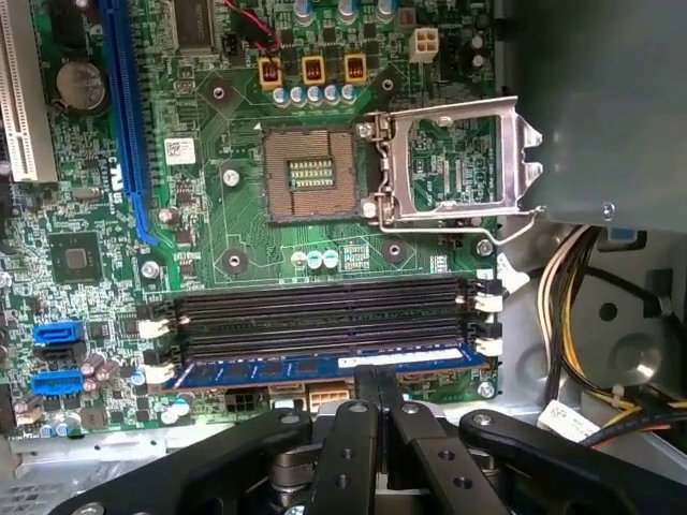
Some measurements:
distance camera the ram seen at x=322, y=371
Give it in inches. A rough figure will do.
About 7 inches from the camera.

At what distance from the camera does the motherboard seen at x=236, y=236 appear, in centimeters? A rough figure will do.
It's about 20 centimeters away.

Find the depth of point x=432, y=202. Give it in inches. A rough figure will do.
The depth is 8 inches.

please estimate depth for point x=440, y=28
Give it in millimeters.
About 186 millimeters from the camera.

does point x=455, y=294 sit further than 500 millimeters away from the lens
No

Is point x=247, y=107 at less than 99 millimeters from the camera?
No

